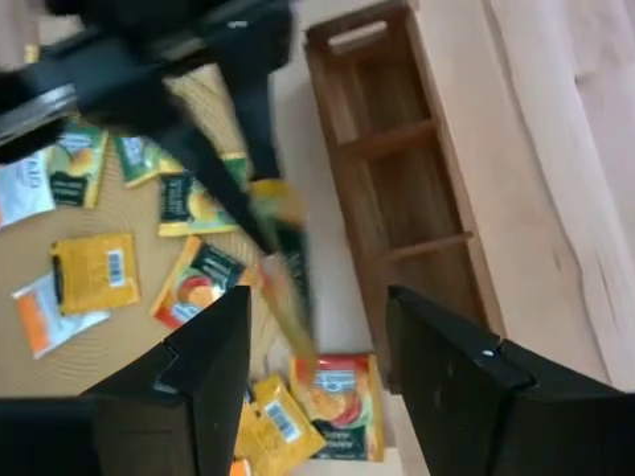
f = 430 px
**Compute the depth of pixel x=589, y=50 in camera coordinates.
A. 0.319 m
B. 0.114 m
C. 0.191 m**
A

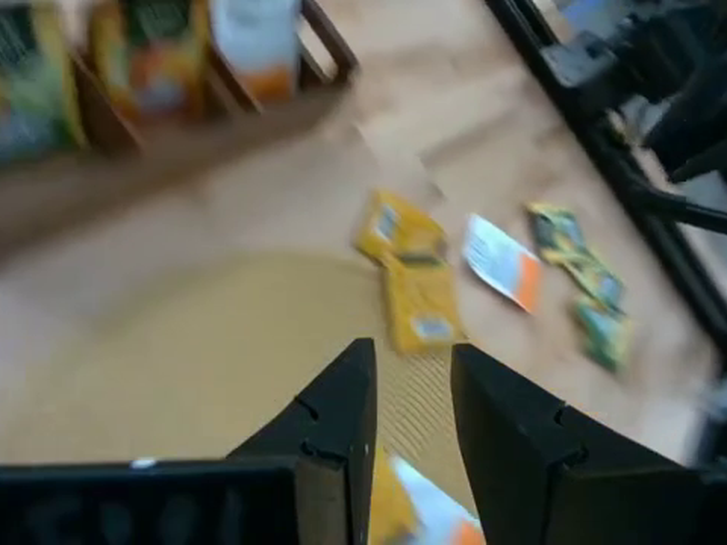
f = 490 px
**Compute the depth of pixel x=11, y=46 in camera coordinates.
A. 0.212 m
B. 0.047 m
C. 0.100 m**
A

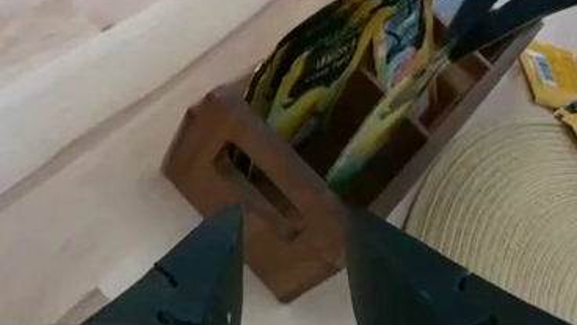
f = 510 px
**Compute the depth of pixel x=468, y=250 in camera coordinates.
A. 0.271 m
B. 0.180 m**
A

